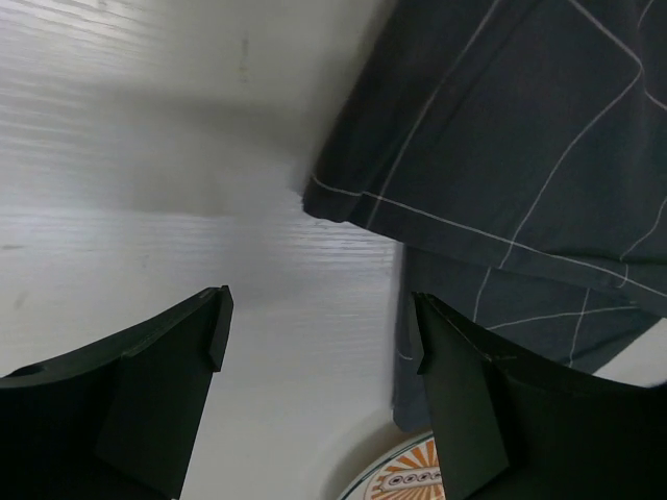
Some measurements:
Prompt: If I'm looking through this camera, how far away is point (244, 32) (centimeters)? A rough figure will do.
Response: That's 14 centimeters.

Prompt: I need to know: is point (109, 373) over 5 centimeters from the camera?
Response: yes

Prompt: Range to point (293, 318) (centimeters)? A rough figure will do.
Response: Point (293, 318) sits about 21 centimeters away.

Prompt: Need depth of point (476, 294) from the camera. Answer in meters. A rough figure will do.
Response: I'd estimate 0.24 meters.

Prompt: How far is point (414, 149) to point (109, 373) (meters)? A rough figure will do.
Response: Approximately 0.14 meters.

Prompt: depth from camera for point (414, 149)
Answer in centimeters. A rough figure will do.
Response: Maybe 18 centimeters.

